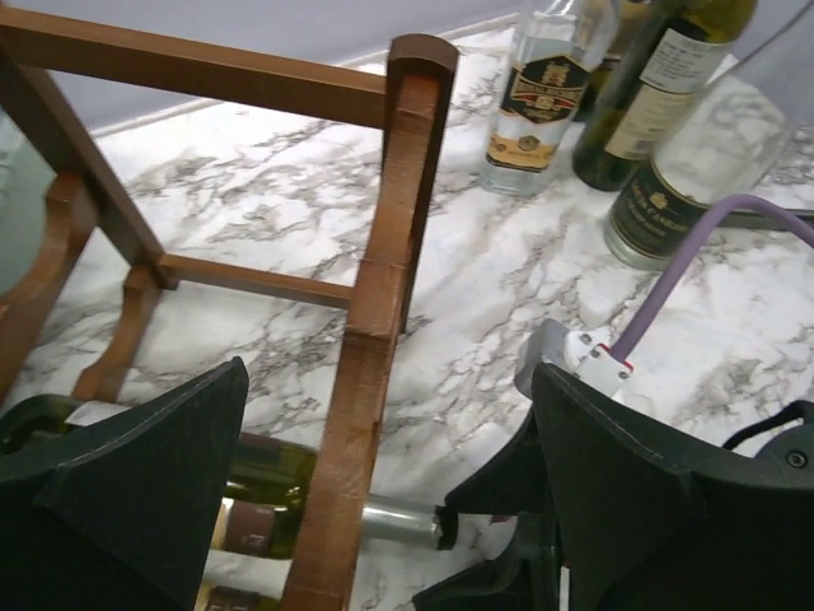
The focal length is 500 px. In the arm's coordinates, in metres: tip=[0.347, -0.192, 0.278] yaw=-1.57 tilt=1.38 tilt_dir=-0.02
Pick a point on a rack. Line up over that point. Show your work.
Rack: pixel (405, 102)
Spot straight below the gripper: (386, 387)
Offset right in the image ~ 0.004 m
Offset up in the image ~ 0.116 m
Image right, in the arm's axes = (cos(yaw), sin(yaw)) = (cos(-1.57), sin(-1.57)) = (0.001, -1.000)
Image up, in the arm's axes = (-sin(yaw), cos(yaw)) = (1.000, 0.001)
Move = offset right * image right + offset up * image up = 0.004 * (0.001, -1.000) + 0.116 * (1.000, 0.001) = (0.116, -0.004) m
Target = tip + move = (0.347, -0.192) + (0.116, -0.004) = (0.463, -0.196) m
Length of the move = sqrt(0.116**2 + (-0.004)**2) = 0.116 m
Lined up before the move (within 0.02 m)? 0.116 >= 0.02, so no
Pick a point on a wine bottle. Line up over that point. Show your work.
Wine bottle: pixel (714, 155)
Spot straight below the gripper: (386, 387)
Offset right in the image ~ 0.242 m
Offset up in the image ~ 0.222 m
Image right, in the arm's axes = (cos(yaw), sin(yaw)) = (cos(-1.57), sin(-1.57)) = (0.001, -1.000)
Image up, in the arm's axes = (-sin(yaw), cos(yaw)) = (1.000, 0.001)
Move = offset right * image right + offset up * image up = 0.242 * (0.001, -1.000) + 0.222 * (1.000, 0.001) = (0.222, -0.242) m
Target = tip + move = (0.347, -0.192) + (0.222, -0.242) = (0.569, -0.434) m
Length of the move = sqrt(0.222**2 + (-0.242)**2) = 0.328 m
Lined up before the move (within 0.02 m)? 0.328 >= 0.02, so no
